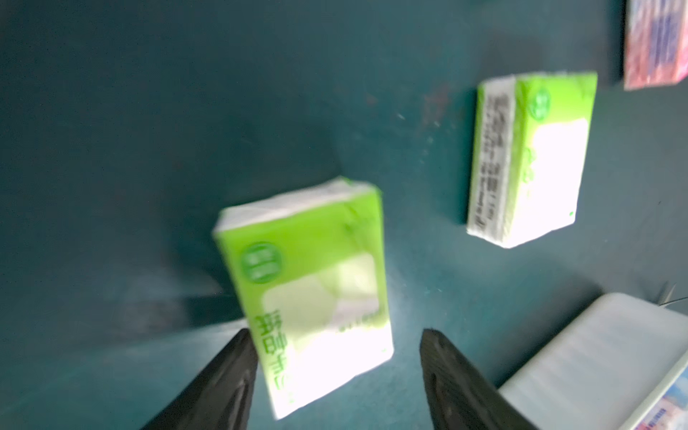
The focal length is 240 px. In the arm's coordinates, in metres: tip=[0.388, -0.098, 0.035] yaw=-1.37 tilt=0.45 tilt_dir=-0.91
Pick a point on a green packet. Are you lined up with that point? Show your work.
Green packet: at (299, 242)
Going straight down, the gripper lands at: (341, 345)
Gap right in the picture: about -0.016 m
Gap up in the picture: about 0.047 m
Picture right, in the arm's axes = (cos(yaw), sin(yaw)) = (cos(-1.37), sin(-1.37)) = (0.199, -0.980)
Picture up, in the arm's axes = (-sin(yaw), cos(yaw)) = (0.980, 0.199)
Move = gap right * picture right + gap up * picture up = -0.016 * (0.199, -0.980) + 0.047 * (0.980, 0.199) = (0.043, 0.025) m
Target = tip + move = (0.388, -0.098) + (0.043, 0.025) = (0.431, -0.073) m
Length of the move = sqrt(0.043^2 + 0.025^2) = 0.050 m
Lined up (within 0.02 m)? 0.050 >= 0.02, so no
